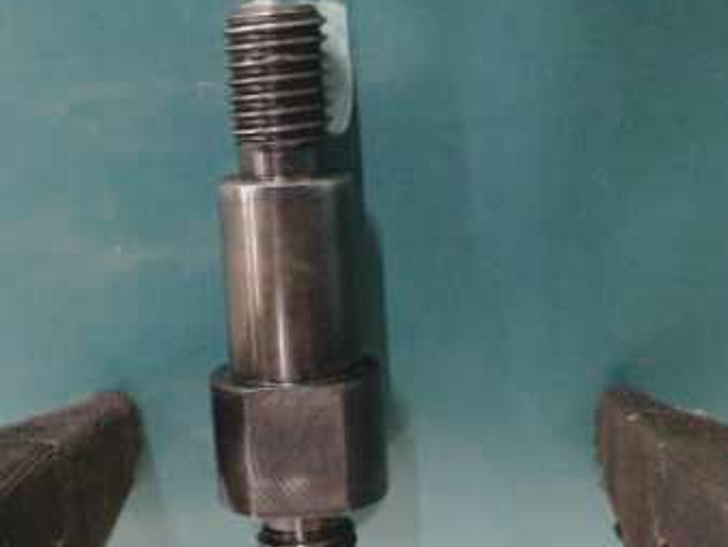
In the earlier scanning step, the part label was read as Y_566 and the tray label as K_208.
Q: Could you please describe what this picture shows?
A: A dark metal shaft with a threaded end and a flat-sided collar lies on a teal surface, with a gripper finger visible on either side.
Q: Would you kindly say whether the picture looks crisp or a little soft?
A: A little soft
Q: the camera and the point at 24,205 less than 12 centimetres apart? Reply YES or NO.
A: NO
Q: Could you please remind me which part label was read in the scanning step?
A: The part label was read as Y_566.
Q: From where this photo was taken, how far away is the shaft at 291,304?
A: around 15.4 centimetres
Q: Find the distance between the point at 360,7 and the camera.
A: around 16.1 centimetres
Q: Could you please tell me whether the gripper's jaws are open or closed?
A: Open
